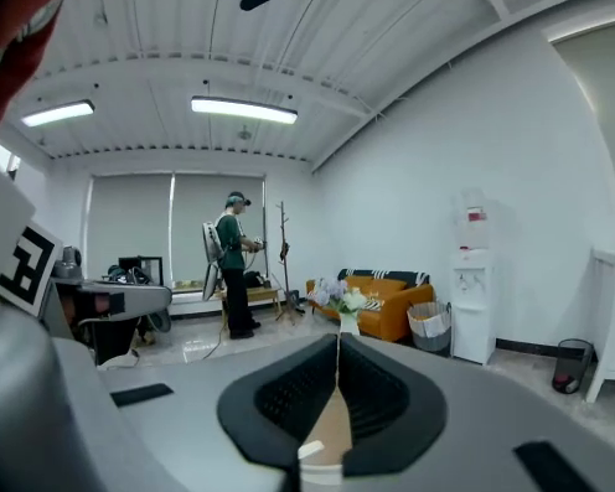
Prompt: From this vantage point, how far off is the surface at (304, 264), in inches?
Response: I'd say 144.2 in.

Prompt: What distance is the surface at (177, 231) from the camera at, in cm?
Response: 315.2 cm from the camera.

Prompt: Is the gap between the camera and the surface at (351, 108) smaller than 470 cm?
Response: Yes

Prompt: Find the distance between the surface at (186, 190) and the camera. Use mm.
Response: 3200 mm or so.

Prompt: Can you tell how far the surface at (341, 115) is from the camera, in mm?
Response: 2355 mm or so.

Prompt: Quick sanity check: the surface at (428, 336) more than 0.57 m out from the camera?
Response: Yes

